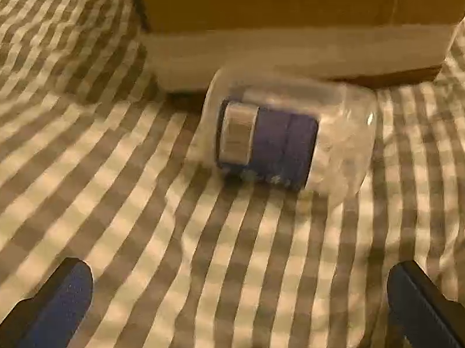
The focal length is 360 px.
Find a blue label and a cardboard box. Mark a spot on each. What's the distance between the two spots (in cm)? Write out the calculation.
Blue label: pixel (267, 144), depth: about 17.6 cm
Cardboard box: pixel (370, 10), depth: about 18.8 cm
Difference in the image plane: about 10.2 cm
Depth difference = 18.8 - 17.6 = 1.2 cm
Distance = sqrt(difference in the image plane^2 + depth difference^2) = sqrt(10.2^2 + 1.2^2) = 10.3 cm
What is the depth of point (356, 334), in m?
0.154
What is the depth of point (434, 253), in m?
0.174
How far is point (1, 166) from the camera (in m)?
0.133
